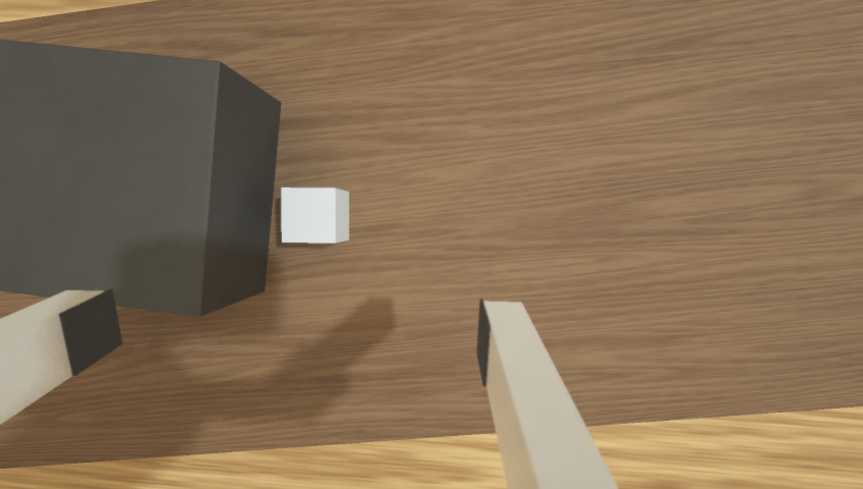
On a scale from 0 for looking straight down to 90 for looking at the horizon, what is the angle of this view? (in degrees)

5

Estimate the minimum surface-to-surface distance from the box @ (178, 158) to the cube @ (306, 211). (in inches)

0.6

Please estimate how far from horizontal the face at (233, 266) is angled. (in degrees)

90

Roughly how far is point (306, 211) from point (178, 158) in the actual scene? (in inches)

2.2

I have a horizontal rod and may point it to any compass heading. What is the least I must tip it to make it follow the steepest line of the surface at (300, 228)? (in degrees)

0

